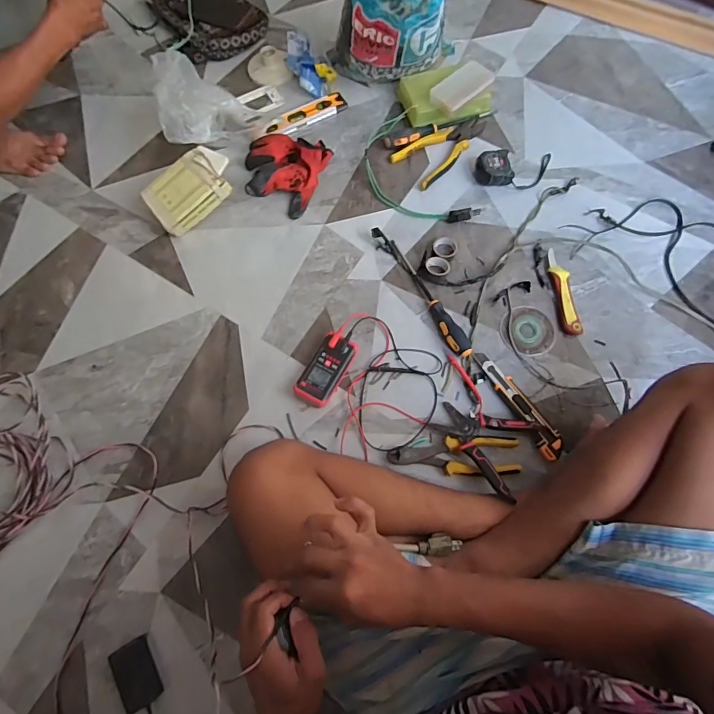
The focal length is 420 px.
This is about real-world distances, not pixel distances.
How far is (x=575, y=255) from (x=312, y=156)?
1.733ft

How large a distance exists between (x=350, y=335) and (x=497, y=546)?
0.37 metres

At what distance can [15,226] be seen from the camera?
835 millimetres

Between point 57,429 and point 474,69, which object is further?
point 474,69

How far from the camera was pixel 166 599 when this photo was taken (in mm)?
601

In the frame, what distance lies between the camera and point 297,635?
1.343 feet

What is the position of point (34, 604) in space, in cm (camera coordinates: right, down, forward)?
(-44.9, 34.4, 59.0)

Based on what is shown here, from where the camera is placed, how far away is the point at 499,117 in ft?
2.93

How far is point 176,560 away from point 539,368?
0.64 meters

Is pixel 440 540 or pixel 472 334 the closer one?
pixel 440 540

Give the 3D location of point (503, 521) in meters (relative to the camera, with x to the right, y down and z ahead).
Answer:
(0.196, 0.221, 0.570)

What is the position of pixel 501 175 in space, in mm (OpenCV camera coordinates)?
(279, -350, 817)

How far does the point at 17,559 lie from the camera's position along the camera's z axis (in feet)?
2.00

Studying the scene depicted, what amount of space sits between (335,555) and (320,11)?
1.14m

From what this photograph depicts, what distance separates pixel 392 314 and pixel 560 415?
0.32m

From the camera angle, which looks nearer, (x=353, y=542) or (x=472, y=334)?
(x=353, y=542)

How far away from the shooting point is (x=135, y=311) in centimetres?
76.0

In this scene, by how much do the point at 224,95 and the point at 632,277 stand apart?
2.743 feet

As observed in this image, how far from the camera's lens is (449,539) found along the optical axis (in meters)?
0.55

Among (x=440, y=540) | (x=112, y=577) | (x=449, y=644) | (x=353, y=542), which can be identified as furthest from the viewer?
(x=112, y=577)

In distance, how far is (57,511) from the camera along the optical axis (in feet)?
2.06

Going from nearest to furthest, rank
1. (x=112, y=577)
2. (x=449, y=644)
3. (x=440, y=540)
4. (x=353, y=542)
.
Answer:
(x=353, y=542), (x=449, y=644), (x=440, y=540), (x=112, y=577)

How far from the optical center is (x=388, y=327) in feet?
2.43
